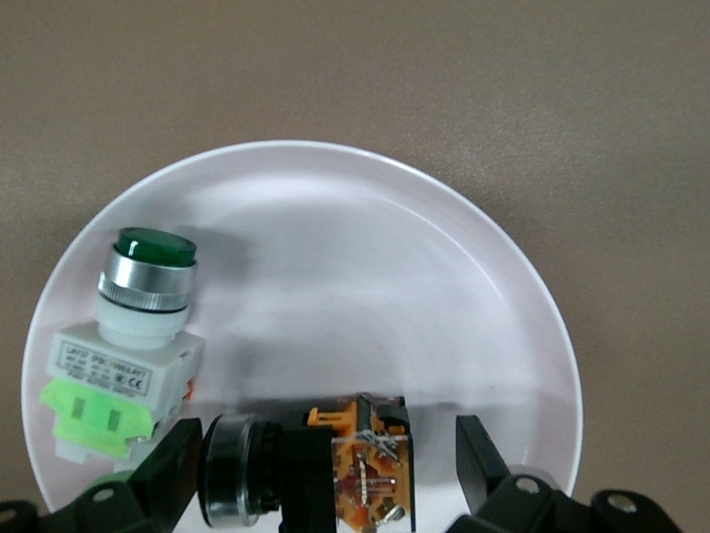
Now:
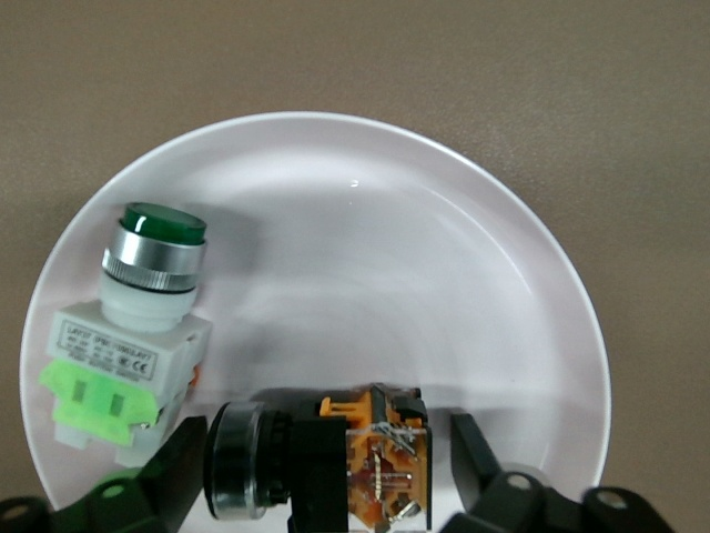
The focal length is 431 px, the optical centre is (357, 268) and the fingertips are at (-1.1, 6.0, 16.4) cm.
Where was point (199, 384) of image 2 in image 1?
[193, 398]
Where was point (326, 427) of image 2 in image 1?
[313, 436]
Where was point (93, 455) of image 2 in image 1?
[93, 469]
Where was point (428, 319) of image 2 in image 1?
[410, 330]
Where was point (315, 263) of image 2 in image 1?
[301, 280]
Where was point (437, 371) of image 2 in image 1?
[420, 379]
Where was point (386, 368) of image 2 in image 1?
[372, 377]
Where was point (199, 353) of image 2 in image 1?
[192, 369]
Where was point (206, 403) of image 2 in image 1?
[201, 413]
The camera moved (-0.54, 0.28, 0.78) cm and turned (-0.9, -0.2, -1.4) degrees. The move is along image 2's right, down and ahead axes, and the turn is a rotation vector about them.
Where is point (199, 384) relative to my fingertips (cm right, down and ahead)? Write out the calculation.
In image 1: (193, 398)
Lens distortion: small
With the camera's turn undone = (193, 398) rotated by (0.9, 0.2, 1.4) degrees = (192, 386)
Parallax in x = 192 - 199 = -7 px, too small to triangulate
Depth ~ 15.6 cm
Right of the camera = (x - centre x) * depth / focal length = (199 - 357) * 15.6 / 431 = -5.7 cm
Down from the camera = (y - centre y) * depth / focal length = (384 - 268) * 15.6 / 431 = 4.2 cm
Offset = (right, down, depth) - fingertips = (-5.7, 4.2, 15.6) - (-1.1, 6.0, 16.4) = (-4.6, -1.8, -0.8) cm
Between the fingers? no
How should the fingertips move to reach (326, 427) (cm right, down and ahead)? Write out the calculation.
In image 1: (313, 436)
Lens distortion: small
With the camera's turn undone = (313, 436) rotated by (0.9, 0.2, 1.4) degrees = (311, 427)
Parallax in x = 311 - 326 = -15 px
Pixels from centre = 311 - 357 = -46 px
Depth = (focal length * move right - pixels from centre * move ahead) / parallax = (431 * (-0.54) - (-46) * 0.78) / (-15) = (-232.74 - (-35.88)) / (-15) = -196.86 / (-15) = 13.1 cm
Right of the camera = (x - centre x) * depth / focal length = (326 - 357) * 13.1 / 431 = -0.9 cm
Down from the camera = (y - centre y) * depth / focal length = (427 - 268) * 13.1 / 431 = 4.8 cm
Offset = (right, down, depth) - fingertips = (-0.9, 4.8, 13.1) - (-1.1, 6.0, 16.4) = (0.2, -1.2, -3.3) cm
Between the fingers? maybe
